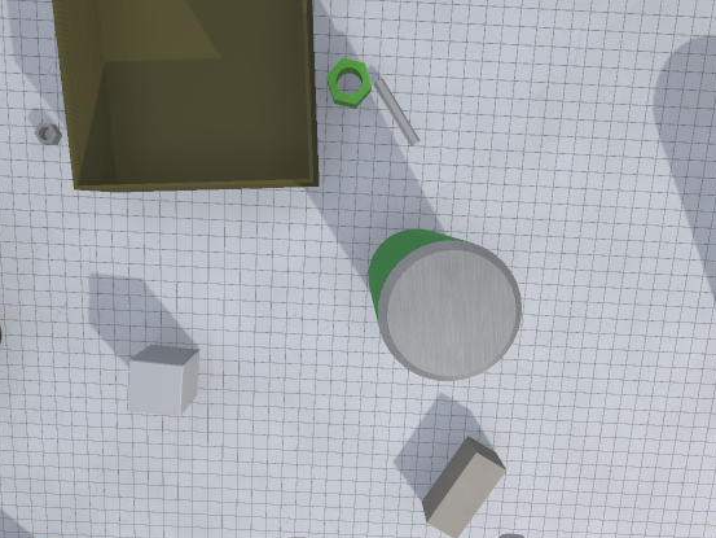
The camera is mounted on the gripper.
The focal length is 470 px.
Work out how far the nut at (348, 69) is from the camera's viewpoint. No need to be exact. -> approximately 305 millimeters
Does the block at (162, 380) lie beyond 550 millimeters of the camera? (Y/N) -> N
If I drew a straight line from the point at (113, 284) to the block at (162, 380), how long would it be? No need to be exact. -> approximately 82 millimeters
between the can at (443, 304) and the point at (113, 284) which is further from camera -> the point at (113, 284)
100 millimeters — is the bin at (187, 78) closer than that to the camera? (Y/N) -> N
Quick one: depth of the point at (679, 253)? No need to be exact. -> approximately 334 millimeters
How far away from the viewer does the point at (686, 424) sit? No need to be exact. -> approximately 351 millimeters
